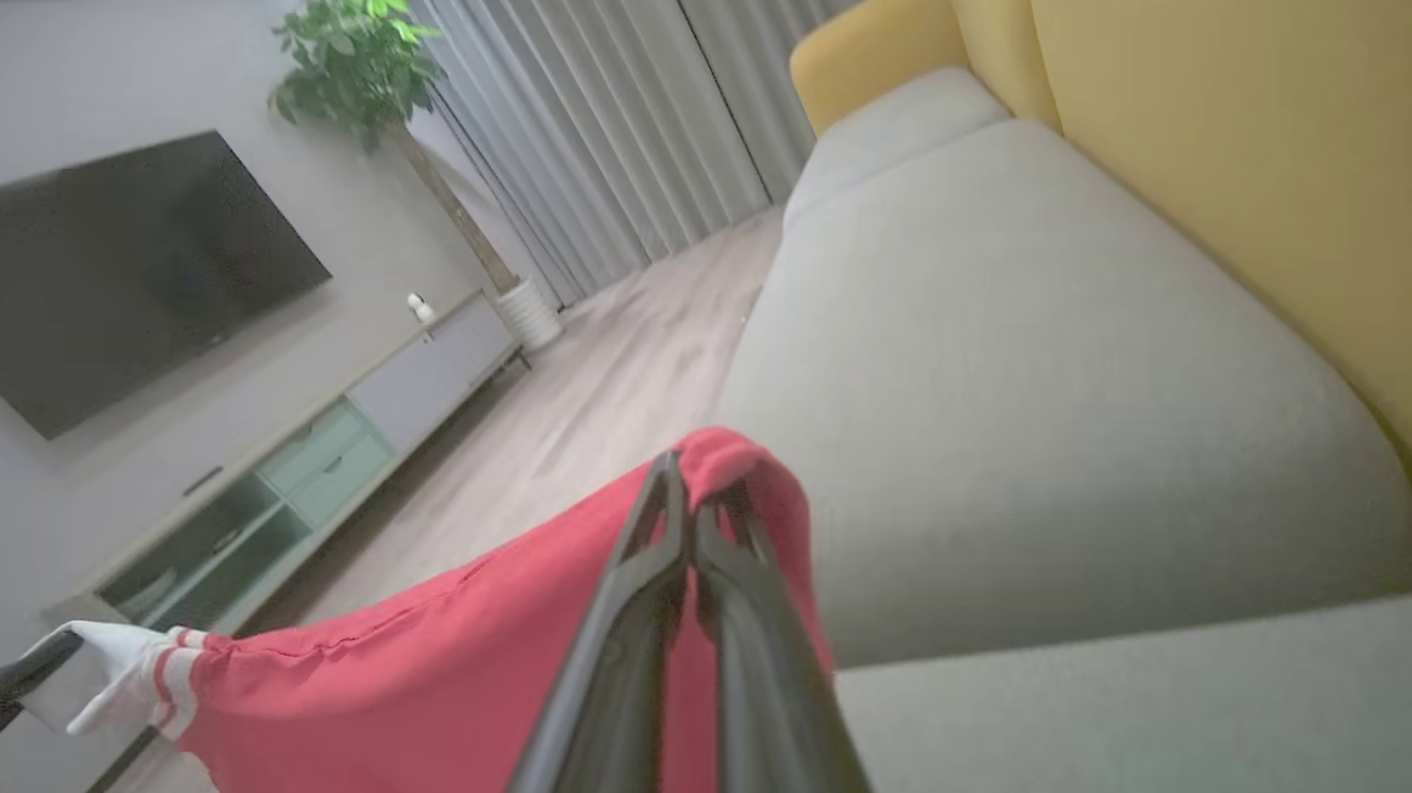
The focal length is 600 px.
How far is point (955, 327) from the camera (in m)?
0.62
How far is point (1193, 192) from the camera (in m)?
0.60
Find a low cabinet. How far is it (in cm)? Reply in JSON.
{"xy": [308, 470], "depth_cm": 209.9}
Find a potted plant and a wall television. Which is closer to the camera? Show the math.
Potted plant: at (356, 51), depth: about 275.4 cm
Wall television: at (102, 277), depth: about 190.3 cm
Comparison: 190.3 < 275.4
Answer: wall television
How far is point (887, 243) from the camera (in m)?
0.93
